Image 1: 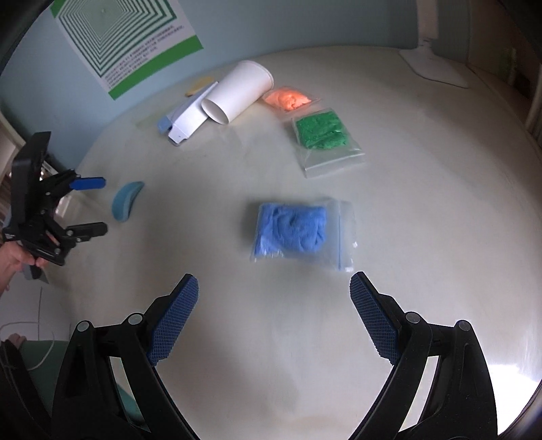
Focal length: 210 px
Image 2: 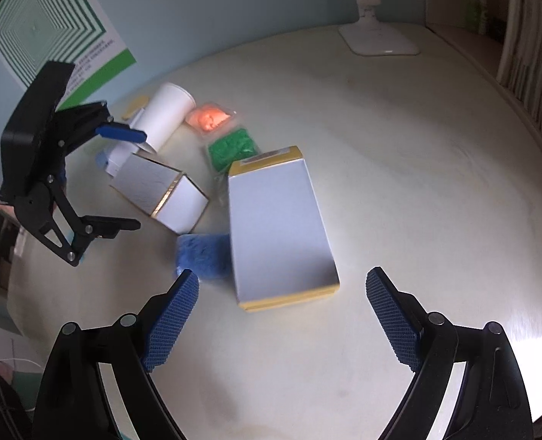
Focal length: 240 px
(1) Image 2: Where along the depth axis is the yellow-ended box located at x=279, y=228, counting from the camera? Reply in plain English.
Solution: 146mm from the camera.
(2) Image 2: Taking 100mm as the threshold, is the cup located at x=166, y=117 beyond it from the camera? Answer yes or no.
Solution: yes
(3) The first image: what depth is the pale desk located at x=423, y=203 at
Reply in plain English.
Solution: 139mm.
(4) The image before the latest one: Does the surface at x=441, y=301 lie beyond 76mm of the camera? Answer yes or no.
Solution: yes
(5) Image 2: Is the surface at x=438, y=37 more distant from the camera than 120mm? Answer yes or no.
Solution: yes
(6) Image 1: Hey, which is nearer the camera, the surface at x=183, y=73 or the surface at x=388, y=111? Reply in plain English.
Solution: Closer: the surface at x=388, y=111
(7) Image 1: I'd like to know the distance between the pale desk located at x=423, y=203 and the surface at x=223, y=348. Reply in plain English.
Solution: My estimate is 197mm.
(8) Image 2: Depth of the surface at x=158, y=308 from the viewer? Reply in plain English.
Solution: 79mm or so.
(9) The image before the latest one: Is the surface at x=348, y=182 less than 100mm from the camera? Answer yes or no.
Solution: no
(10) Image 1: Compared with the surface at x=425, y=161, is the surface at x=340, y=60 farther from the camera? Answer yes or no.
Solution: yes
